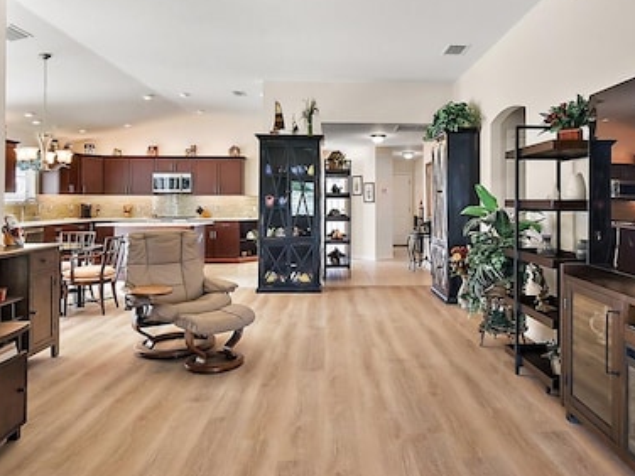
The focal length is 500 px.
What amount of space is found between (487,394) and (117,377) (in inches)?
106

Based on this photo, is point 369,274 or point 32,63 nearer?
point 32,63

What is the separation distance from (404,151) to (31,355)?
29.3 ft

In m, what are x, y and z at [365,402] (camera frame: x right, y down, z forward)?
(0.33, 1.06, 3.34)

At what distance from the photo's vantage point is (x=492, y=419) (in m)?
3.03

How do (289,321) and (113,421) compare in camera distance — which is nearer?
(113,421)

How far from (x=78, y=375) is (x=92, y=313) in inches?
92.0

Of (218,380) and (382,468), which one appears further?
(218,380)

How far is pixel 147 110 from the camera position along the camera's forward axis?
9.87 metres

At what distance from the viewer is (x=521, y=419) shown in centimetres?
301

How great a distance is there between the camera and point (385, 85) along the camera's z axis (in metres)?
7.09

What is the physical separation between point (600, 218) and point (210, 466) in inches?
103

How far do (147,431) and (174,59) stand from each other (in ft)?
15.4

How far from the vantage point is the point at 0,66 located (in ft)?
13.6

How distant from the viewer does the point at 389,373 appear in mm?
3856

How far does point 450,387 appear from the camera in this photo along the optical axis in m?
3.55

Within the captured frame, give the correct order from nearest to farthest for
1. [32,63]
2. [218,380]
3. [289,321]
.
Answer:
[218,380] < [289,321] < [32,63]

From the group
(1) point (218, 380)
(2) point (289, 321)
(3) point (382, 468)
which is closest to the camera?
(3) point (382, 468)

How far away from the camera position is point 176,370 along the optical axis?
412cm

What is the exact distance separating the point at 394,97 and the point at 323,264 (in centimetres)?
276

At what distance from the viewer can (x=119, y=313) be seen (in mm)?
6183

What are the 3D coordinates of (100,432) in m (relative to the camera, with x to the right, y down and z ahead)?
(-1.21, 1.09, 3.07)

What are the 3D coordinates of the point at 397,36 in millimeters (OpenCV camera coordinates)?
(838, -2089, 5011)
